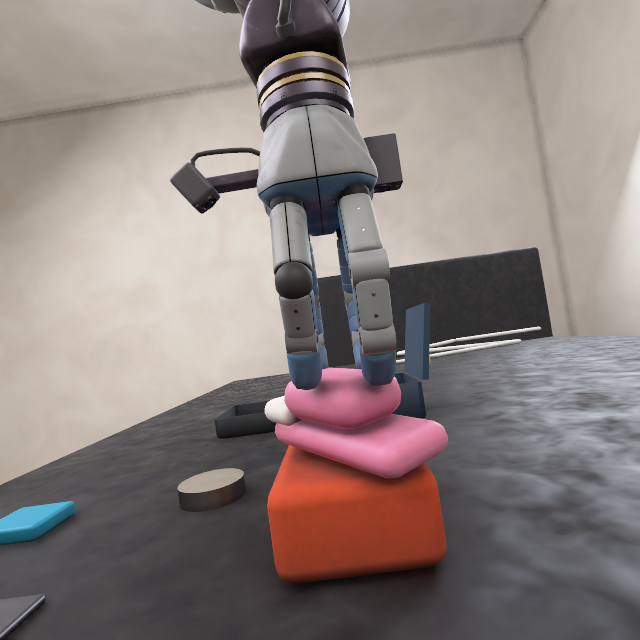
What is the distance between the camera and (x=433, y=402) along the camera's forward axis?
61.7 cm

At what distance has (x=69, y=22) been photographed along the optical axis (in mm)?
2166

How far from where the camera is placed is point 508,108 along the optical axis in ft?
9.125

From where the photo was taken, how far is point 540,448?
0.349 metres

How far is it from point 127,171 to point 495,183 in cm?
262.0

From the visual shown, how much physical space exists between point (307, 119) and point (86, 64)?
3.086 metres

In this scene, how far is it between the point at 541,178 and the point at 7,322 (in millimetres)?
3914

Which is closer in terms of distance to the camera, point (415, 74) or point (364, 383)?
point (364, 383)

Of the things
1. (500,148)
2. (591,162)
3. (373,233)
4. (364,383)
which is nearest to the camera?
(373,233)

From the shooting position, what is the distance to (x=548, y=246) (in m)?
2.731

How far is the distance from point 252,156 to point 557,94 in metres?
2.032

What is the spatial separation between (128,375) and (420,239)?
2264 mm

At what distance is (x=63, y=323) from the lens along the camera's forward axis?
9.249ft

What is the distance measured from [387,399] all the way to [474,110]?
3168mm

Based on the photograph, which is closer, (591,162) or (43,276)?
(591,162)

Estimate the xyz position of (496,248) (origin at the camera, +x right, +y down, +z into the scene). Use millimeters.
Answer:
(1225, -496, 2742)

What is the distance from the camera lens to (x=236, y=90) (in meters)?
2.852

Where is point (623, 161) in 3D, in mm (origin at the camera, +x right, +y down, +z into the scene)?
(1581, -826, 2059)

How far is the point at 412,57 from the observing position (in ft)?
9.251

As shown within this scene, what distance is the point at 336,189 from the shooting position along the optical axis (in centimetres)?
20.9

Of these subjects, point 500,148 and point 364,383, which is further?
point 500,148

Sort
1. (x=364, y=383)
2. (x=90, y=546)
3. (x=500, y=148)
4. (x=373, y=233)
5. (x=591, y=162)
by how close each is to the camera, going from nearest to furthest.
1. (x=373, y=233)
2. (x=364, y=383)
3. (x=90, y=546)
4. (x=591, y=162)
5. (x=500, y=148)

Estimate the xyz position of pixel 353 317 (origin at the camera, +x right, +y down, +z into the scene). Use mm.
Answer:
(24, -2, 278)
